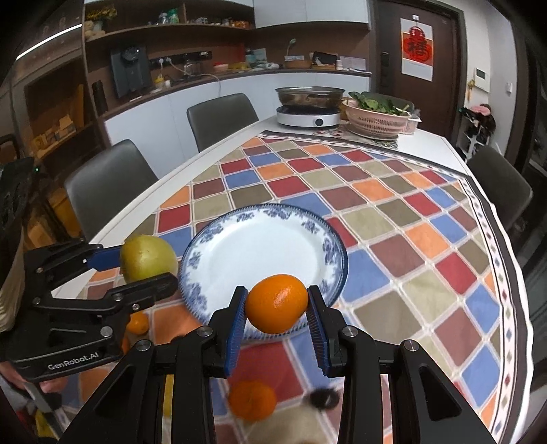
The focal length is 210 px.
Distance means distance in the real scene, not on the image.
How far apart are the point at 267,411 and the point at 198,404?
0.136m

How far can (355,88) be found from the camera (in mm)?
1367

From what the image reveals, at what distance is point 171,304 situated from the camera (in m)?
0.235

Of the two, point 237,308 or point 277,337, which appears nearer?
point 237,308

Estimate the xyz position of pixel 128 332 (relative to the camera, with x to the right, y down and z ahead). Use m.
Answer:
(-0.193, 0.127, 0.201)

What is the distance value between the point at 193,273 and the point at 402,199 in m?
0.388

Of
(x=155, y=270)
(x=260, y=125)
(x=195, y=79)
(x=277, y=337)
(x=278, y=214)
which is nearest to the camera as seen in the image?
(x=155, y=270)

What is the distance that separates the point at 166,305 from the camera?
234 millimetres

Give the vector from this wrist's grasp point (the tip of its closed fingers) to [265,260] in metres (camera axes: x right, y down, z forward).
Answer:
(-0.015, -0.003, 0.144)

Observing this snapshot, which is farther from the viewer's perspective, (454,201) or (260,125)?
(260,125)

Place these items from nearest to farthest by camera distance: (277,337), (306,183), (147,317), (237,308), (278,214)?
1. (237,308)
2. (277,337)
3. (147,317)
4. (278,214)
5. (306,183)

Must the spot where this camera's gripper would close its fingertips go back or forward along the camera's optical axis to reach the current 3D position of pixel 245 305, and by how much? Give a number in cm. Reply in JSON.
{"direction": "back", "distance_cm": 2.6}

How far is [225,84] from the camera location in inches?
45.10

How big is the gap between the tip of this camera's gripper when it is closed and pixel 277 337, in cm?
9.2

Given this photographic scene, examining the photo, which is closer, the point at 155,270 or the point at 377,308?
the point at 155,270

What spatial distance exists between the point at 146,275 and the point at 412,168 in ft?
1.939

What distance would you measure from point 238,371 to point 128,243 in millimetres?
156

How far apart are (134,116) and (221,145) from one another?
1.860 ft

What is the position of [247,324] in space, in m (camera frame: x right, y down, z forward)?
(-0.030, 0.092, 0.202)

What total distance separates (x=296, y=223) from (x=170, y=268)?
209mm

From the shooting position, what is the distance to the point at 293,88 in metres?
0.737

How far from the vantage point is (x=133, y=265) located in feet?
0.391

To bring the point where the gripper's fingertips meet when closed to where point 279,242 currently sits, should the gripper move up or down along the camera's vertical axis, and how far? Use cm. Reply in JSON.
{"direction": "up", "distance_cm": 2.7}

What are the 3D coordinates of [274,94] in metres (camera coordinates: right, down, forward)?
(-0.023, -1.323, 1.666)

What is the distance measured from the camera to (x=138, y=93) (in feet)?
2.966

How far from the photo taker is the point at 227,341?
0.223 feet

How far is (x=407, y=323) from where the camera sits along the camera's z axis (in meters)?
0.191
